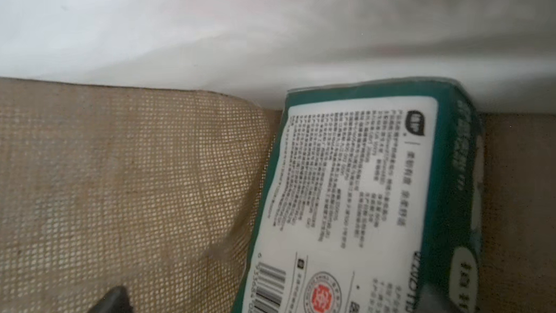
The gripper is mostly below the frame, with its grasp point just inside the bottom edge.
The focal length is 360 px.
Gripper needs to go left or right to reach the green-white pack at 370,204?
right
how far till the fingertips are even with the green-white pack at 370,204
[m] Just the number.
0.042
